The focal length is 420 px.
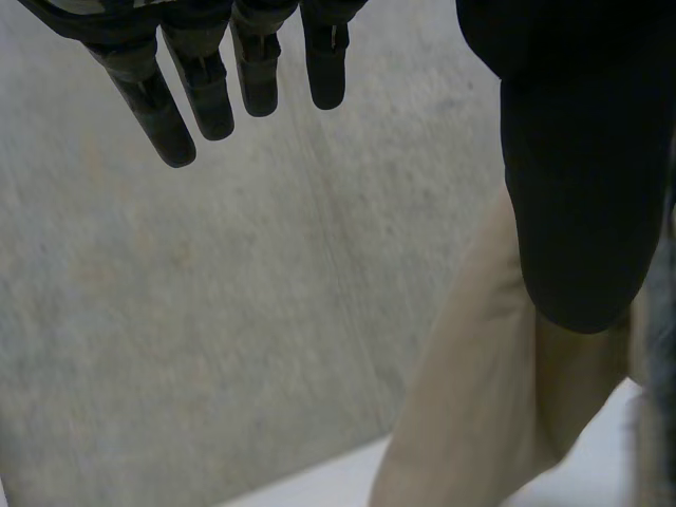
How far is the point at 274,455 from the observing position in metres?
0.689

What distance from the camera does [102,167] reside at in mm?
666

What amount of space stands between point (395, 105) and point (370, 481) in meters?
0.656

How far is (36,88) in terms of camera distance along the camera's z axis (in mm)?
652

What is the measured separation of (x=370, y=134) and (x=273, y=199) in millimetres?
223

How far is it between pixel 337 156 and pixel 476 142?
29.3cm

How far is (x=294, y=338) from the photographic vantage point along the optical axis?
714 millimetres

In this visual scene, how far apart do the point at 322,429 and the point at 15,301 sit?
20.62 inches

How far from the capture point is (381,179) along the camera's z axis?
30.61 inches

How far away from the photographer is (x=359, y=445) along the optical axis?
0.722m

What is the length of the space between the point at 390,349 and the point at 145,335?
41.5 cm

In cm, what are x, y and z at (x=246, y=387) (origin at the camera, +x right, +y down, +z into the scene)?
(-15.4, 21.7, 68.9)

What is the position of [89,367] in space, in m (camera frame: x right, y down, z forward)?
(-0.387, 0.171, 0.637)

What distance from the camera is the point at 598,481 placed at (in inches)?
18.59

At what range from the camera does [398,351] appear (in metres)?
0.755

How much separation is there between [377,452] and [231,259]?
406 millimetres

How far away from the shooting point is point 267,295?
710mm

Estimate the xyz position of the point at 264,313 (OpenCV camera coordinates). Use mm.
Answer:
(-127, 96, 706)
